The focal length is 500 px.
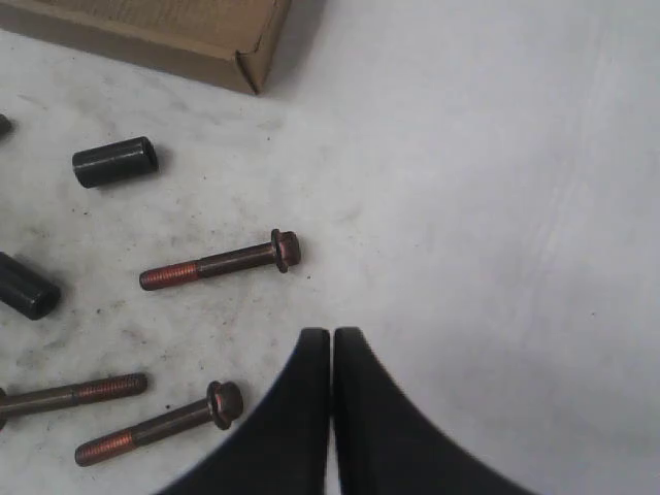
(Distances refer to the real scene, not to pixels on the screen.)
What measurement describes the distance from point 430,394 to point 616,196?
124 mm

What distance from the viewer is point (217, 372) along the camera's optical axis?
0.228 m

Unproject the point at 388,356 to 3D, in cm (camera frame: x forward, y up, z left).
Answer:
(22.5, -5.9, -2.6)

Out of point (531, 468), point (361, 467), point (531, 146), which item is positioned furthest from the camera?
point (531, 146)

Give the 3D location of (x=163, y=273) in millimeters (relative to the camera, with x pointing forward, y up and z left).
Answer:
(230, -23, 76)

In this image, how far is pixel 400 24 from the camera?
25.7 cm

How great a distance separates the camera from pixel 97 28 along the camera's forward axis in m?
0.223

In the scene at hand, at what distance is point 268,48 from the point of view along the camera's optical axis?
0.239 metres

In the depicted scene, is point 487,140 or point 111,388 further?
point 487,140

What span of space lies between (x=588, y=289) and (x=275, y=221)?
0.475ft

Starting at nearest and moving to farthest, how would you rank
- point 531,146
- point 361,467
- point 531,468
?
point 361,467 → point 531,468 → point 531,146

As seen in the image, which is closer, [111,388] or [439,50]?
[111,388]

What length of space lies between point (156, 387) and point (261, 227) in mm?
86

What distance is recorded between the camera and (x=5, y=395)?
227 millimetres

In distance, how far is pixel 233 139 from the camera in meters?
0.250

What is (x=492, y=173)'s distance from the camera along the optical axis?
0.239 metres

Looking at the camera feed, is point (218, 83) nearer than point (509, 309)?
No

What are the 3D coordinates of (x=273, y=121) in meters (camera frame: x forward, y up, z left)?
(0.251, 0.051, 0.028)

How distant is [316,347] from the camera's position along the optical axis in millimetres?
103

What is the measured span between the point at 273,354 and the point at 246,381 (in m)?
0.016

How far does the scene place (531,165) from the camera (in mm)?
239

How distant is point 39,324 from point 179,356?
0.225 feet

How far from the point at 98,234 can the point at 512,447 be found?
0.689ft
